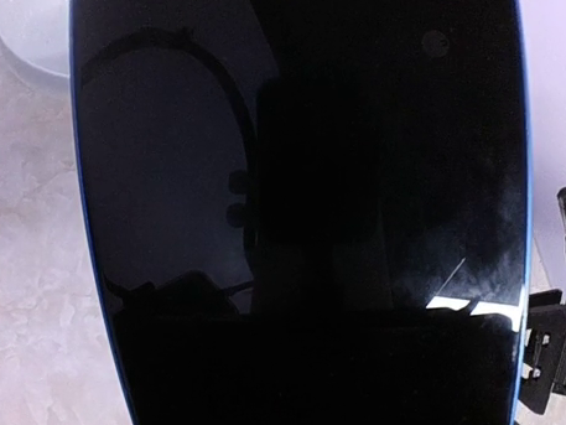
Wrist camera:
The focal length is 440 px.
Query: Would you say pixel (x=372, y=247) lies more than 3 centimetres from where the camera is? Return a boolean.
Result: true
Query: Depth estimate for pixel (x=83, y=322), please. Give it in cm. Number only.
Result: 23
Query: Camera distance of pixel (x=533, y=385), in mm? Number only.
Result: 217
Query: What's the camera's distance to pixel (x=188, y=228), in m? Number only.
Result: 0.06
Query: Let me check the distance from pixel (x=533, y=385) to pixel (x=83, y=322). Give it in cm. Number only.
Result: 27
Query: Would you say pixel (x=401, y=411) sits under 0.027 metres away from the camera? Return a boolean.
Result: false
